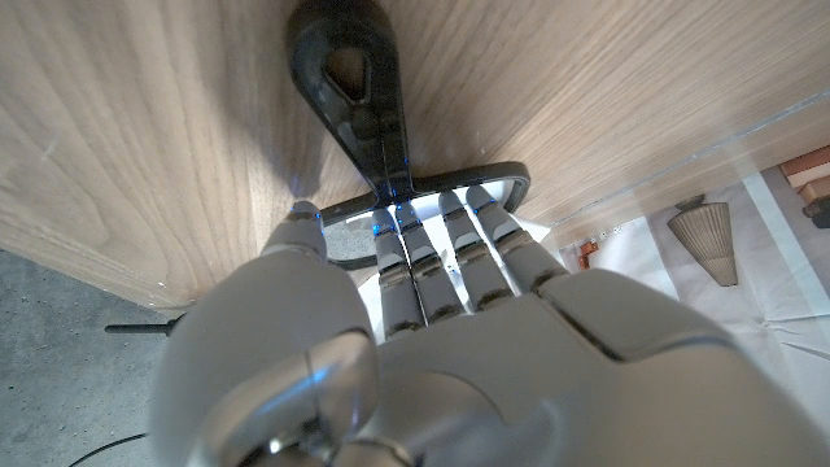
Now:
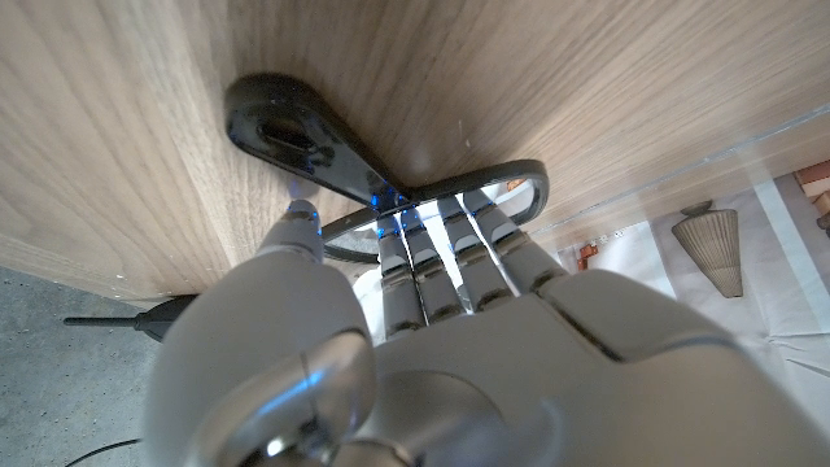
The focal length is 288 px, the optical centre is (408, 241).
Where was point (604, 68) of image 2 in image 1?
[599, 84]
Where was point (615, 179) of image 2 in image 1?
[611, 177]
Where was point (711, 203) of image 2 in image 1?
[703, 196]
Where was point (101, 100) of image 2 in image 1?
[203, 129]
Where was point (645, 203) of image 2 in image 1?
[640, 199]
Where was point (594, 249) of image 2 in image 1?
[594, 246]
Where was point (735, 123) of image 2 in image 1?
[717, 124]
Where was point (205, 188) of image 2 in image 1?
[258, 198]
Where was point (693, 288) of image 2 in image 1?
[690, 279]
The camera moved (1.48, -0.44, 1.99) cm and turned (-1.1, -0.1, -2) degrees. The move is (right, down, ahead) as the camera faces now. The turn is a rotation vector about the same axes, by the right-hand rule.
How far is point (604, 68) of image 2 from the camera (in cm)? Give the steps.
In image 1: (599, 84)
Lens distortion: small, but non-square pixels can throw off triangulation
Depth by eye ≈ 10.9 cm
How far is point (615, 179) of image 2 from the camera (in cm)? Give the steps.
In image 1: (611, 177)
Lens distortion: small
With the camera's turn undone = (611, 177) rotated by (1.1, 0.1, 2) degrees = (615, 178)
Shift in y = 178 - 179 = -1 px, too small to triangulate
Depth by eye ≈ 24.3 cm
